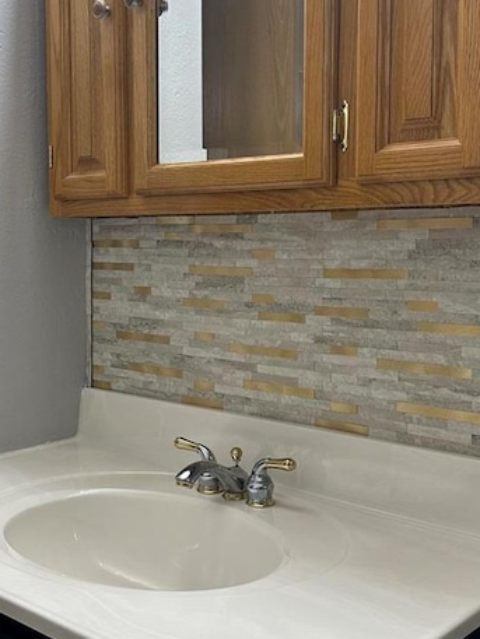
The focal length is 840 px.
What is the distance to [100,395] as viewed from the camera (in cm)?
171

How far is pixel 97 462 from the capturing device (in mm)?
1584

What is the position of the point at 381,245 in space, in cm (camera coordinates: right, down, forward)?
(22, -11, 130)

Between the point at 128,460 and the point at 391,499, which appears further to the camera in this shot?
the point at 128,460

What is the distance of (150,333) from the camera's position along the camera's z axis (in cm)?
164

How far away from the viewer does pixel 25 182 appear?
1609 millimetres

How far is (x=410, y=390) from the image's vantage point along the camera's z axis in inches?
50.3

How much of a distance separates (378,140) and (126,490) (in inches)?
28.5

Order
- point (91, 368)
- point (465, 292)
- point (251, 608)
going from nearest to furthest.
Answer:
point (251, 608), point (465, 292), point (91, 368)

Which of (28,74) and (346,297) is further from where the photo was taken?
(28,74)

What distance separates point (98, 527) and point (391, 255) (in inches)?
25.8

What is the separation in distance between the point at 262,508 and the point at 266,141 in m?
0.56

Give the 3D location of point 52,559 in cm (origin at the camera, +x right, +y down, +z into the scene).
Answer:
(-30, 38, 135)

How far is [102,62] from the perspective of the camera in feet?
4.83

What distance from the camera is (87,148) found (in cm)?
152

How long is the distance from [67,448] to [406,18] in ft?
3.42

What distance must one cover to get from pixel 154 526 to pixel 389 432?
42 cm

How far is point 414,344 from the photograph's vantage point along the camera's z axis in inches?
49.9

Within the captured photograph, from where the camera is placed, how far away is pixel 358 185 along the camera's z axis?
1152 millimetres

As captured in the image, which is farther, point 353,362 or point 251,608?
point 353,362

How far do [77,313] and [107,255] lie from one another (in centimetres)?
14

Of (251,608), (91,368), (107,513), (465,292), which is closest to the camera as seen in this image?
(251,608)

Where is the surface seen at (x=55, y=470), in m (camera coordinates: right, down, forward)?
(-0.33, 0.27, 1.52)
